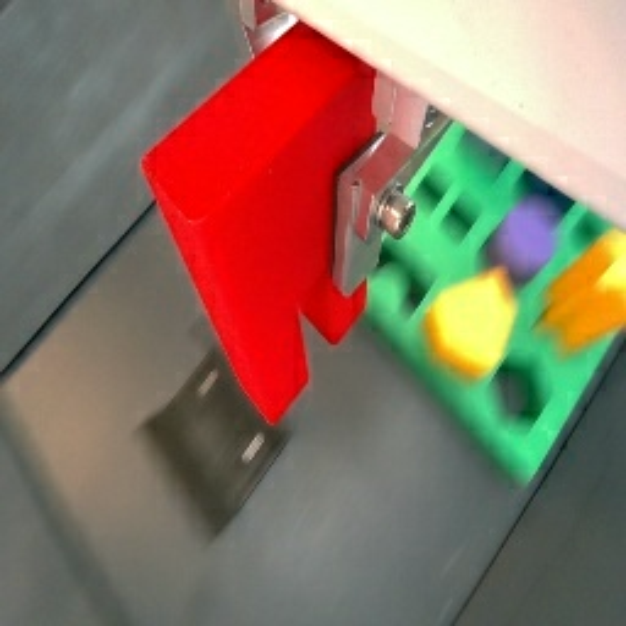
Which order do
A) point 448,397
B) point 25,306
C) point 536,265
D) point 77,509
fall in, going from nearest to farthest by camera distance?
point 536,265
point 448,397
point 77,509
point 25,306

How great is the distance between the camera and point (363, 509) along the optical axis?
1.307 ft

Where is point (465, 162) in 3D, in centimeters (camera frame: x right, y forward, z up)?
(18.1, 43.1, 12.8)

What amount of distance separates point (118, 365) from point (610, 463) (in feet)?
1.725

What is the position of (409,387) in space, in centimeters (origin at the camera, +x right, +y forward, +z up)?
(11.6, 42.6, -6.3)

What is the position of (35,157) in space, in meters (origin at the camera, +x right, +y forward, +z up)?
(-0.308, 0.430, 0.133)

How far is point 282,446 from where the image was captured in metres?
0.418

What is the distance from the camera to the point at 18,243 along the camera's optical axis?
1.432 ft

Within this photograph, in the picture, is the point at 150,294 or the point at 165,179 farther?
the point at 150,294

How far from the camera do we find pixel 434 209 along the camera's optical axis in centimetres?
42.4

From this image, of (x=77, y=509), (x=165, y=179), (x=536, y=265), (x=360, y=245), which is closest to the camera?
(x=165, y=179)

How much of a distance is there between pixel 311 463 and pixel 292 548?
67 mm

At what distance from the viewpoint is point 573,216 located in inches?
16.01

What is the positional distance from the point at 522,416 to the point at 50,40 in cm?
59.0

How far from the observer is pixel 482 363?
1.077ft

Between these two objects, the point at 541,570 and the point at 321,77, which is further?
the point at 541,570

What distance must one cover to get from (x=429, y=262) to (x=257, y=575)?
30.3 cm

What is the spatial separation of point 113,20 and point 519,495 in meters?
0.600

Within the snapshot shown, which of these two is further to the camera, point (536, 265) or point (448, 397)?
point (448, 397)

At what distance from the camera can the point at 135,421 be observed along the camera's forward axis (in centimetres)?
43.4

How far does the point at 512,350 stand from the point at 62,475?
19.46 inches

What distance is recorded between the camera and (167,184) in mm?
95

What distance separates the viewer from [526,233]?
355 mm
